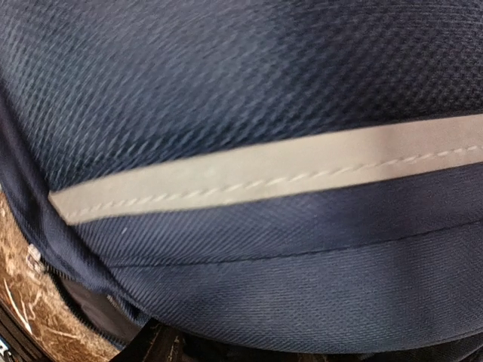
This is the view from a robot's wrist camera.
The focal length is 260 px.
How should I move, left or right, to get my gripper in line with the zip slider? Left
In this image, how far are the gripper's fingertips from the bag at pixel (249, 171)? 6.9 centimeters
If the gripper moves 8 centimeters in the direction it points, is it still short of the zip slider, or not? No
